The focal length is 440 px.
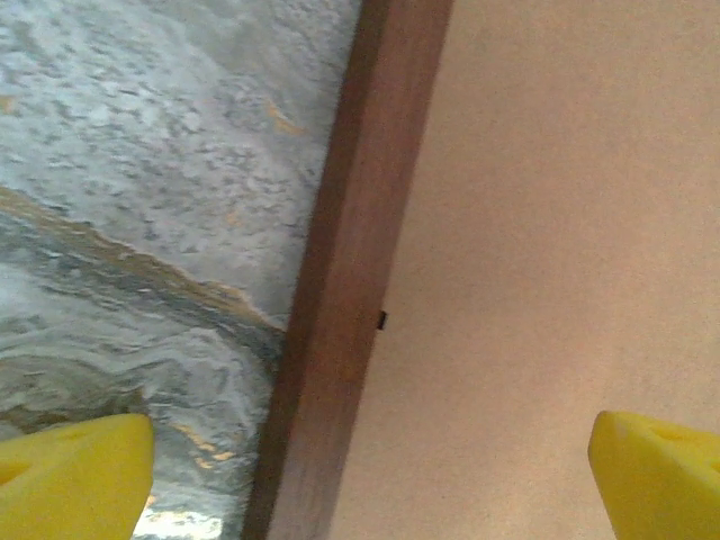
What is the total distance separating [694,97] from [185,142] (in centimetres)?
18.8

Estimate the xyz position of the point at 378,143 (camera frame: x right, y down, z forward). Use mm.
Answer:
(3, -27, 94)

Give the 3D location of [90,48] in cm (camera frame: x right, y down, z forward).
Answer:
(-5.0, -4.0, 7.9)

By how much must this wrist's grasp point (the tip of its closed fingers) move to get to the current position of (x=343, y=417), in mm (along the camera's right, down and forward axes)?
(-6, -1, 9)

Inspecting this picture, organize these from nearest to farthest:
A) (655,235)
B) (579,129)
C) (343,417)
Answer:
(343,417) → (579,129) → (655,235)

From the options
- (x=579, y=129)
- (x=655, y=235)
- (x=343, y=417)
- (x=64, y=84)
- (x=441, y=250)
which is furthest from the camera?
(x=655, y=235)

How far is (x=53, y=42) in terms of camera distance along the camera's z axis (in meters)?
0.08

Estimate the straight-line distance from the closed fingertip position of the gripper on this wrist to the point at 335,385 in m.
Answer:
0.01

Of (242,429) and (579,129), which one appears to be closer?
(242,429)

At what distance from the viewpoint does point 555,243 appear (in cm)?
14.5

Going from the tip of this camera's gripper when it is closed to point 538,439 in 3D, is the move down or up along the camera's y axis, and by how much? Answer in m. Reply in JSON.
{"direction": "down", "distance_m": 0.025}

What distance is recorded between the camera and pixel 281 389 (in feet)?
0.33

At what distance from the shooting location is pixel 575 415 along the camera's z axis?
0.16 metres

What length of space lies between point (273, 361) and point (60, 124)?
63mm

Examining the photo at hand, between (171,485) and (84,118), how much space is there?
0.08 metres

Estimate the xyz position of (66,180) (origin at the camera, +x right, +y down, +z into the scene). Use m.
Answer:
(-0.054, -0.016, 0.080)

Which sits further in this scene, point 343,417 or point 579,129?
point 579,129

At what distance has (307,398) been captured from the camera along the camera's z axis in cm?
9.6

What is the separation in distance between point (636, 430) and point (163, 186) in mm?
100

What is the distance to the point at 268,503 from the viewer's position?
9.8cm

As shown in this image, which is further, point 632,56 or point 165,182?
point 632,56

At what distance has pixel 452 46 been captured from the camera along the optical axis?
0.374 ft

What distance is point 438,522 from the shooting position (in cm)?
13.6

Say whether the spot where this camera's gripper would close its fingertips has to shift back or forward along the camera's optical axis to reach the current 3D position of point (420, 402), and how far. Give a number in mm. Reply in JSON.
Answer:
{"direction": "forward", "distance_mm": 32}

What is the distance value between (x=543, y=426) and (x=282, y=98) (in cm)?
13.8

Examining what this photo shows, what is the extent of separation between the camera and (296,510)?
0.10 meters

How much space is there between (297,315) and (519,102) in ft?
0.29
